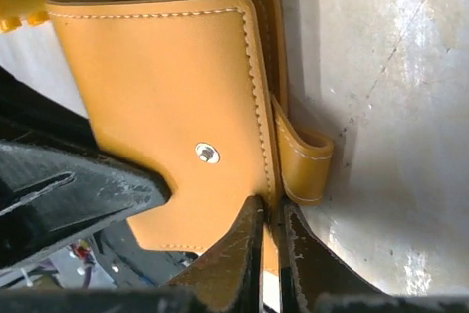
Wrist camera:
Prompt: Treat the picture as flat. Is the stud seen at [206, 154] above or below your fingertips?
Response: The stud seen at [206, 154] appears above the fingertips in the picture.

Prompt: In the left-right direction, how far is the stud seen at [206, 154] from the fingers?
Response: Around 2 centimetres to the left.

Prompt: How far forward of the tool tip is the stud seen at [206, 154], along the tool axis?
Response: Roughly 1 centimetre ahead of the tips.

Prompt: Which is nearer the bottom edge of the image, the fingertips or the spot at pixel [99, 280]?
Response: The spot at pixel [99, 280] is closer to the bottom edge than the fingertips.

